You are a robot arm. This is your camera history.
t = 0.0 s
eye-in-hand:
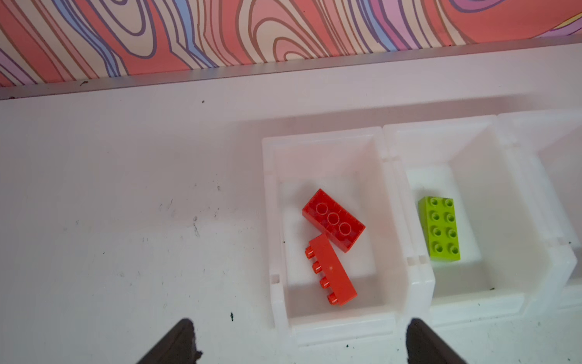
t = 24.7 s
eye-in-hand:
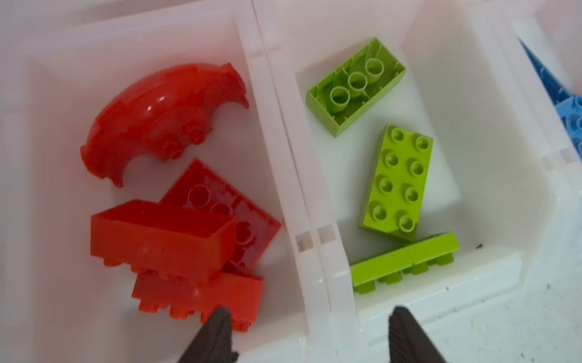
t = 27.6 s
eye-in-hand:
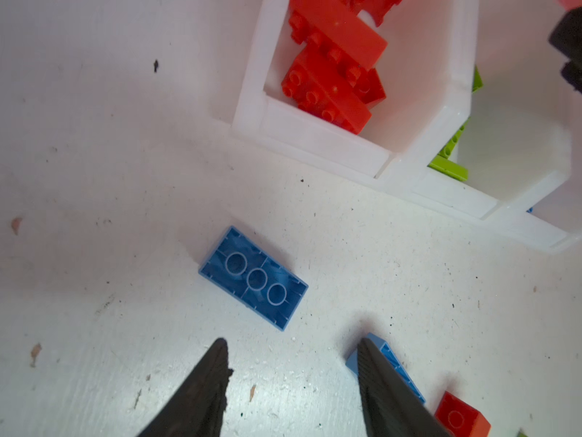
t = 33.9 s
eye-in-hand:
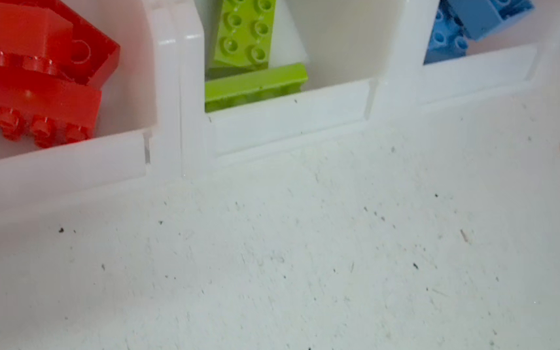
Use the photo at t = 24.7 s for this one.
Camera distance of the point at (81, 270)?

about 18.9cm

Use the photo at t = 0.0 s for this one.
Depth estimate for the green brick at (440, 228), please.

about 27.1cm

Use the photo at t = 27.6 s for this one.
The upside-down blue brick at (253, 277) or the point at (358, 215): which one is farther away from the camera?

the point at (358, 215)

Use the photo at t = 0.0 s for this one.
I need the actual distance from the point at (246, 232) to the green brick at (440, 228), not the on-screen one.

about 21.3cm

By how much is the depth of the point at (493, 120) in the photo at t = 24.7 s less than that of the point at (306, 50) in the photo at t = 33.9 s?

10.2cm

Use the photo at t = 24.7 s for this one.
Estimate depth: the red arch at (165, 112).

about 19.3cm

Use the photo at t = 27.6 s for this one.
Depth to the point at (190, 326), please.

about 15.7cm

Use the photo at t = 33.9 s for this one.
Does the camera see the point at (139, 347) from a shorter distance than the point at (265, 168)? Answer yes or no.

yes

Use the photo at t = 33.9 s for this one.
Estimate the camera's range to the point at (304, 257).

about 25.2cm

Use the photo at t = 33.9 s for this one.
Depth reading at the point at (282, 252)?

about 24.7cm

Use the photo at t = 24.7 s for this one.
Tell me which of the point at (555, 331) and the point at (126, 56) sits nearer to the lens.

the point at (126, 56)

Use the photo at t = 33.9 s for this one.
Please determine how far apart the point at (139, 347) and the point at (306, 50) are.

about 19.1cm

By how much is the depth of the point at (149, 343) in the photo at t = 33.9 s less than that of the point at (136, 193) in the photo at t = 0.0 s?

11.9cm

